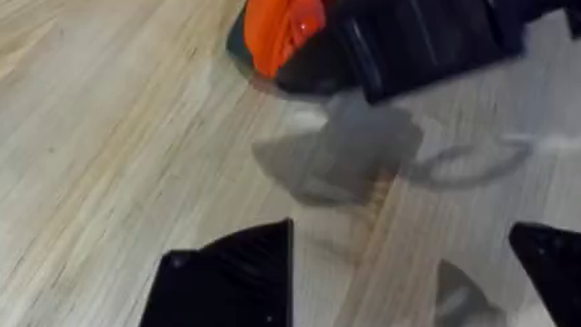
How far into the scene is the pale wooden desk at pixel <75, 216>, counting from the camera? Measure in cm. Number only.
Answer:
25.0
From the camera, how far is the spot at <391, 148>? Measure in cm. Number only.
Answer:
29.6
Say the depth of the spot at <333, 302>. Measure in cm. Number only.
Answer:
24.7
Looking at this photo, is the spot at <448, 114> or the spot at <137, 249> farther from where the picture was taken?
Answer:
spot at <448, 114>
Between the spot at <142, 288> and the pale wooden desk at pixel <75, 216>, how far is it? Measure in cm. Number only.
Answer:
5.3
